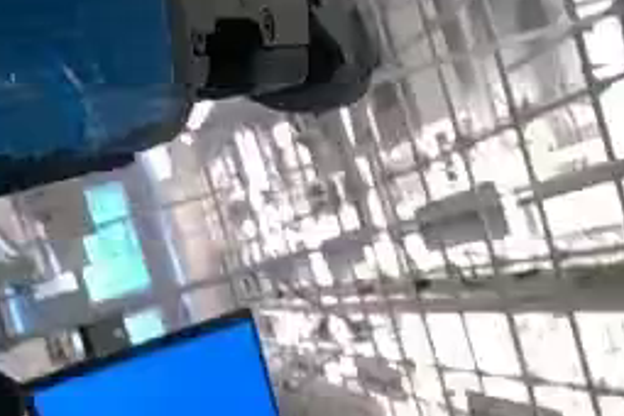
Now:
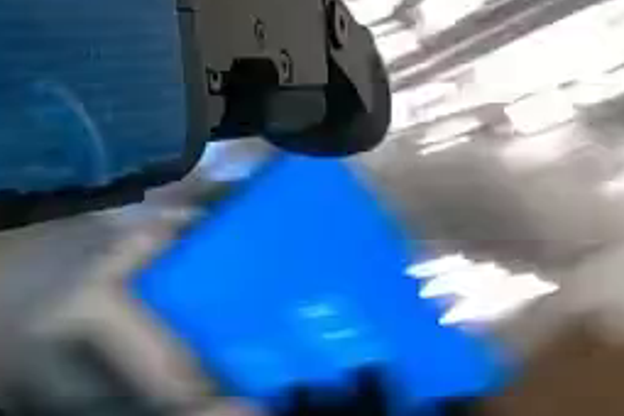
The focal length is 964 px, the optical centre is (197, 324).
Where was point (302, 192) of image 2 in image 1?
[204, 371]
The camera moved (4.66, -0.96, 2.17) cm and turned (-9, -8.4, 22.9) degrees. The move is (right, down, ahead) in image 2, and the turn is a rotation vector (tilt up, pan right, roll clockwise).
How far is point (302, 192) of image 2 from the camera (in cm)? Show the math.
In image 1: (204, 371)
Lens distortion: small
Corrected for the turn = (204, 371) rotated by (9, 8.4, -22.9) degrees = (331, 188)
Disparity in x = 331 - 302 = 29 px
Pixels from centre = 331 - 197 = 134 px
Depth = (focal length · move right - pixels from centre · move ahead) / disparity = (964 · 4.66 - 134 · 2.17) / 29 = (4492.24 - 290.78) / 29 = 4201.46 / 29 = 144.9 cm
